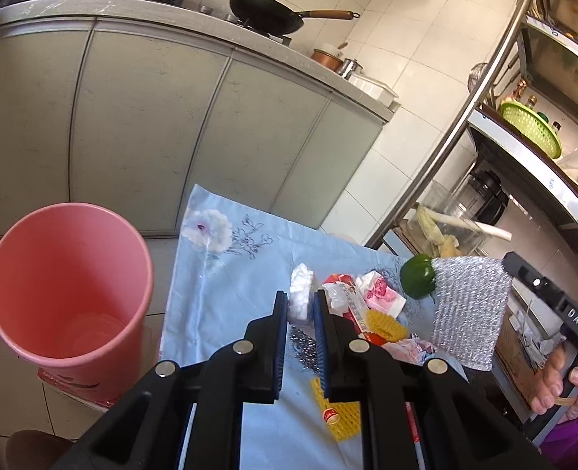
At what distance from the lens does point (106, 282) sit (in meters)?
0.320

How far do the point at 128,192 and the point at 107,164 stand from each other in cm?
12.5

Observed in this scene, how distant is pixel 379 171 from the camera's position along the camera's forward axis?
109.3 centimetres

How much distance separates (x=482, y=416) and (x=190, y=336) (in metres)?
0.246

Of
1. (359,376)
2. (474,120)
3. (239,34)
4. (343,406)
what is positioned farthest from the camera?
(239,34)

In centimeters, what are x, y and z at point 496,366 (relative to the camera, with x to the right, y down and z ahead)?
(47.6, 30.6, 38.0)

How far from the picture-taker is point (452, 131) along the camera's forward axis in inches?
19.11

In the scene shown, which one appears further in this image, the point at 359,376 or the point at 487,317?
the point at 487,317

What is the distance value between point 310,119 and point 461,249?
660 mm

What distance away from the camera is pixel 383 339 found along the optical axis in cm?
31.1

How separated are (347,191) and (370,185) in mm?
136

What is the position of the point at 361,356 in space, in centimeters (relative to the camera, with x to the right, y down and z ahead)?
(2.3, 4.0, 7.4)

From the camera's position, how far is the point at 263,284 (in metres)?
0.334

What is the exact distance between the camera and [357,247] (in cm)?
49.4

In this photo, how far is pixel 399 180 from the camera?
1020 mm

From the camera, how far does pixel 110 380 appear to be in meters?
0.213

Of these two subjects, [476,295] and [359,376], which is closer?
[359,376]

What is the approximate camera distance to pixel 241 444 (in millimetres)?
164

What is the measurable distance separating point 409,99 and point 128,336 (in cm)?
122.8

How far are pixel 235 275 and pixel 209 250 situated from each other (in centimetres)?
5.0

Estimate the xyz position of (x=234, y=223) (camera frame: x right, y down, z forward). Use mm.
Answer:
(-84, -17, 392)

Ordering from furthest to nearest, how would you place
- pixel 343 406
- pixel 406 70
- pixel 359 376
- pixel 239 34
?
pixel 406 70 > pixel 239 34 > pixel 343 406 > pixel 359 376

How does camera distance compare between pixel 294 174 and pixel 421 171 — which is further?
pixel 294 174
